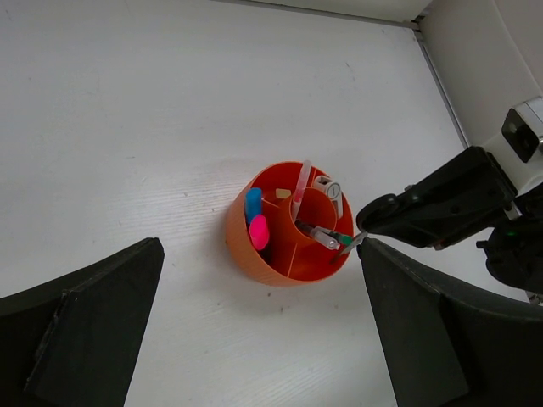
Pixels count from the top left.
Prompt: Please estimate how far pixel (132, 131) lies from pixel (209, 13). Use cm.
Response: Looks like 26.2cm.

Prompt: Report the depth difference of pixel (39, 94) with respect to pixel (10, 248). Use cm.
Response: by 5.6cm

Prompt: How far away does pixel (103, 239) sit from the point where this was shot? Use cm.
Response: About 38.0cm from the camera.

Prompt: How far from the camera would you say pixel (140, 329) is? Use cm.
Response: The camera is 12.5cm from pixel (140, 329).

